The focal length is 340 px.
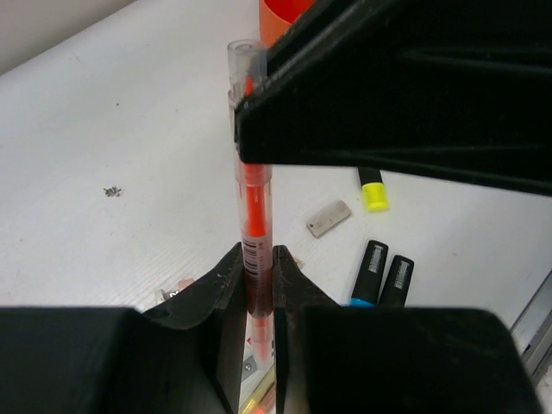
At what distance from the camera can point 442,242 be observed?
403 millimetres

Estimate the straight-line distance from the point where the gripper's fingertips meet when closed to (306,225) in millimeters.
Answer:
259

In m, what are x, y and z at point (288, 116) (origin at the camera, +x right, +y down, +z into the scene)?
(0.003, -0.019, 0.066)

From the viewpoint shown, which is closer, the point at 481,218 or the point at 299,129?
the point at 299,129

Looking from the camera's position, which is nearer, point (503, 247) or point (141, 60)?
point (503, 247)

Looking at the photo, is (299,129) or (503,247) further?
(503,247)

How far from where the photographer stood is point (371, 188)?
411 millimetres

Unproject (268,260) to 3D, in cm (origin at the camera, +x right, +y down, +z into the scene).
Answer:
(-0.1, 1.6, 11.2)

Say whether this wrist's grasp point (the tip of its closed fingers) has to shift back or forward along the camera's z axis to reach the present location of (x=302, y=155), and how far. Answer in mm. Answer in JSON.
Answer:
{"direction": "back", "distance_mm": 78}

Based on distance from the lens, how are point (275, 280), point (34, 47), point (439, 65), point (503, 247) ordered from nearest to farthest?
point (439, 65) < point (275, 280) < point (503, 247) < point (34, 47)

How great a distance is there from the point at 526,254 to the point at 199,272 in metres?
0.389

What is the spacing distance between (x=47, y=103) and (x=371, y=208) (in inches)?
17.96

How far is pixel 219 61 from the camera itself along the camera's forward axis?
1.627 ft

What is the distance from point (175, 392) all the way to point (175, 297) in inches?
1.47

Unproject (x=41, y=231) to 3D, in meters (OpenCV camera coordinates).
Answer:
(-0.271, 0.023, 0.392)

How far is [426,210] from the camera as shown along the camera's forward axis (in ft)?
1.374

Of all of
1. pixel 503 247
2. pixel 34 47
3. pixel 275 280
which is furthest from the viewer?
pixel 34 47

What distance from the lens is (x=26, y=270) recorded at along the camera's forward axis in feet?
1.229

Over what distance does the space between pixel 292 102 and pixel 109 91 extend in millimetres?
489

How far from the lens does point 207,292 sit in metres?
0.090

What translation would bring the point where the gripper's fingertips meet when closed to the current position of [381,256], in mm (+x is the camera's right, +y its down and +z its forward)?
(130, 33, 233)

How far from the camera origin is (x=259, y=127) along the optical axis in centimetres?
6.8

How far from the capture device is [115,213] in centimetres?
40.3

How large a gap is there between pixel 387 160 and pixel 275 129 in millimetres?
25

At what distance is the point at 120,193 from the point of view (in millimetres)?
413

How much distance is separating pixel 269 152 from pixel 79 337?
1.94 inches

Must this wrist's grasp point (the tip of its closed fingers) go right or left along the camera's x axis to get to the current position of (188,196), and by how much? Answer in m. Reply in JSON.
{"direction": "left", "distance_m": 0.098}
